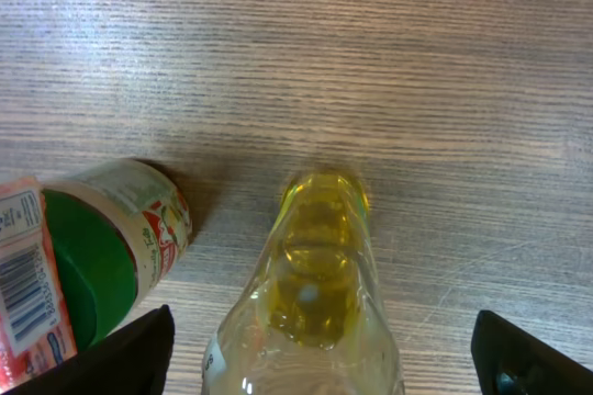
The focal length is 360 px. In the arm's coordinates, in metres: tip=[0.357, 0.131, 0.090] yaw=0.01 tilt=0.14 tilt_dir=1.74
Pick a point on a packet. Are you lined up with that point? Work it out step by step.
Packet: at (24, 343)
Going straight down, the gripper lands at: (327, 207)
Gap right in the image ≈ -0.084 m
Gap up in the image ≈ -0.008 m
Image right, in the arm's axes = (cos(yaw), sin(yaw)) = (cos(0.01), sin(0.01)) = (1.000, 0.010)
Image up, in the arm's axes = (-sin(yaw), cos(yaw)) = (-0.010, 1.000)
Move = gap right * image right + gap up * image up = -0.084 * (1.000, 0.010) + (-0.008) * (-0.010, 1.000) = (-0.084, -0.009) m
Target = tip + move = (0.357, 0.131) + (-0.084, -0.009) = (0.273, 0.122) m
Distance to move = sqrt((-0.084)^2 + (-0.009)^2) = 0.084 m
Lined up (within 0.02 m)? 0.084 >= 0.02, so no
